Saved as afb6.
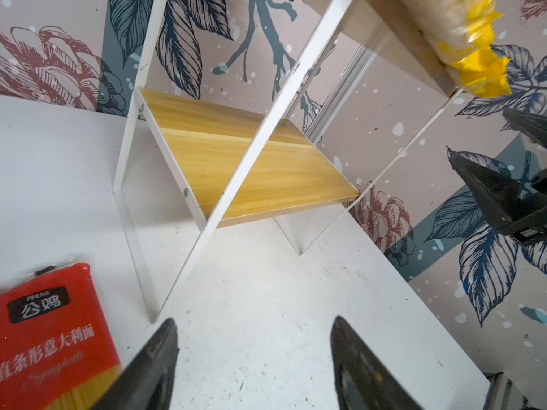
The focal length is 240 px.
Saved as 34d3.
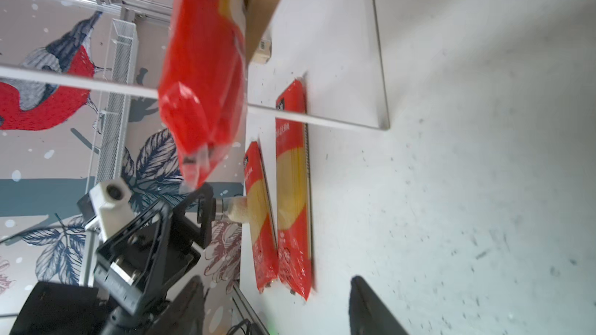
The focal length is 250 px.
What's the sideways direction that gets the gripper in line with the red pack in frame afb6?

left

